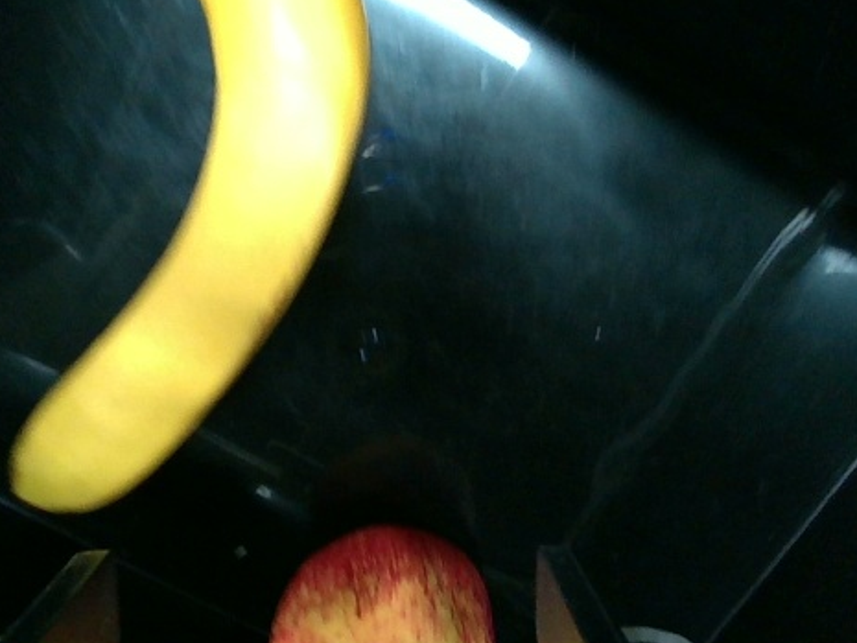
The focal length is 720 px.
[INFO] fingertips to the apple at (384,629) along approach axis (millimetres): 17
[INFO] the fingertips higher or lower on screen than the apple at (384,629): higher
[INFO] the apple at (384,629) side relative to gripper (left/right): right
